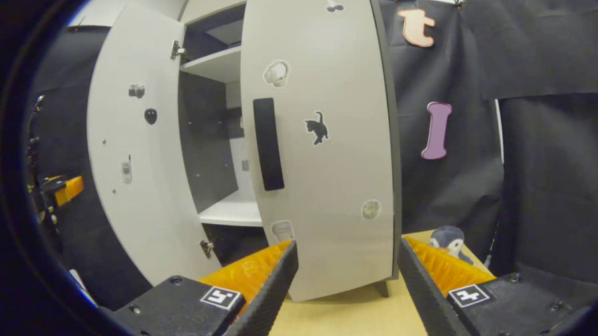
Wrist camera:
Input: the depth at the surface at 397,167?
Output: About 378 millimetres.
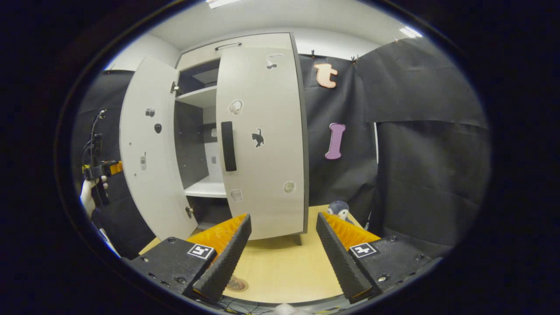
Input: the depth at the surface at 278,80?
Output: About 376 millimetres.
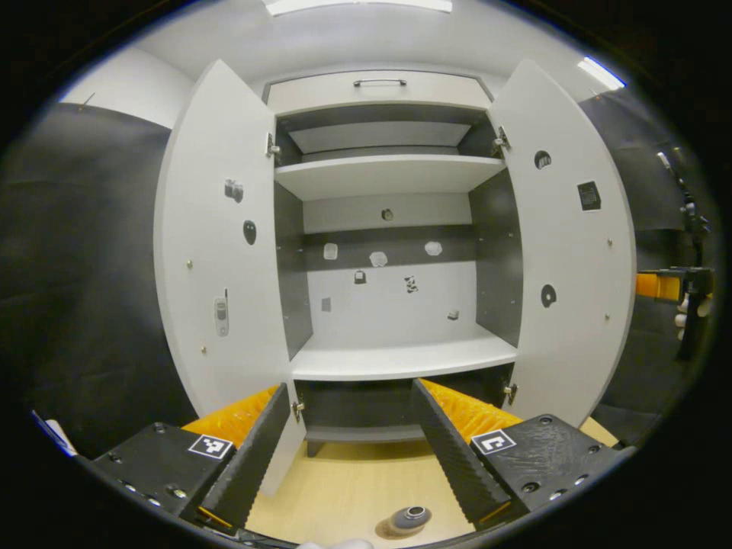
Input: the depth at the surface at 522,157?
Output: About 320 millimetres.
